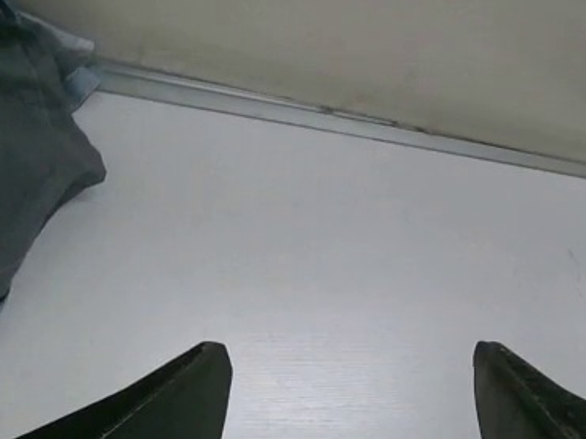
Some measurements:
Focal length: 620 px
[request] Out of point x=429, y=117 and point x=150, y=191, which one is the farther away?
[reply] point x=429, y=117
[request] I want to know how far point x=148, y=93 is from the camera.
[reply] approx. 0.618 m
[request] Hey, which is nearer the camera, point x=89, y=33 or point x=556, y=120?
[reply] point x=89, y=33
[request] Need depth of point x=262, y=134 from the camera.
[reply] approx. 0.637 m
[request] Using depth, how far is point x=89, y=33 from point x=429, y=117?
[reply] approx. 0.366 m
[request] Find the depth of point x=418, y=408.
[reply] approx. 0.538 m
